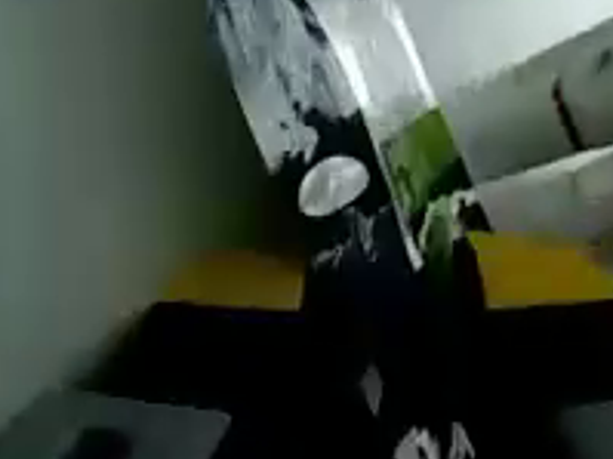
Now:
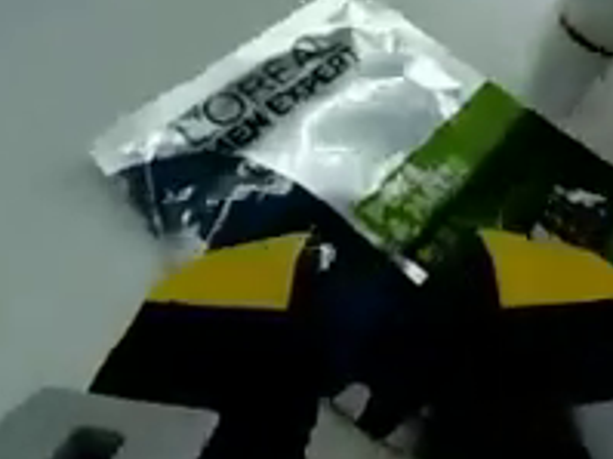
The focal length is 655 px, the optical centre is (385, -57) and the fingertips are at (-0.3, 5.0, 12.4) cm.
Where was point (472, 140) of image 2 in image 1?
[434, 150]
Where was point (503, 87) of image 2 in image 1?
[446, 122]
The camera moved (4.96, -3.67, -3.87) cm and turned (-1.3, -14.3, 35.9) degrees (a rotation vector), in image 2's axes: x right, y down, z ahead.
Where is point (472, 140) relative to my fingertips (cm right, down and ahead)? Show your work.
Same point in image 1: (434, 150)
Lens distortion: small
Without the rotation = (434, 150) rotated by (1.3, 14.3, -35.9) degrees = (712, 25)
Parallax in x = 712 − 472 = 240 px
Pixels from centre = 712 − 385 = 327 px
Depth = (focal length × move right − pixels from centre × move ahead) / parallax = (655 × 4.96 − 327 × (-3.87)) / 240 = (3248.8 − (-1265.49)) / 240 = 4514.29 / 240 = 18.8 cm
Right of the camera ≈ 2.6 cm
Down from the camera ≈ 5.9 cm
From the fingertips = (right, down, depth) − fingertips = (2.6, 5.9, 18.8) − (-0.3, 5.0, 12.4) = (2.9, 0.9, 6.4) cm
Would the fingertips close on that exact spot? no
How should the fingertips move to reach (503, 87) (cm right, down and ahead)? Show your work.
Same point in image 1: (446, 122)
Lens distortion: small
Without the rotation = (446, 122) rotated by (1.3, 14.3, -35.9) degrees = (705, -7)
Parallax in x = 705 − 503 = 202 px
Pixels from centre = 705 − 385 = 320 px
Depth = (focal length × move right − pixels from centre × move ahead) / parallax = (655 × 4.96 − 320 × (-3.87)) / 202 = (3248.8 − (-1238.4)) / 202 = 4487.2 / 202 = 22.2 cm
Right of the camera ≈ 4.1 cm
Down from the camera ≈ 5.0 cm
From the fingertips = (right, down, depth) − fingertips = (4.1, 5.0, 22.2) − (-0.3, 5.0, 12.4) = (4.4, 0.0, 9.8) cm
Would the fingertips close on that exact spot? no
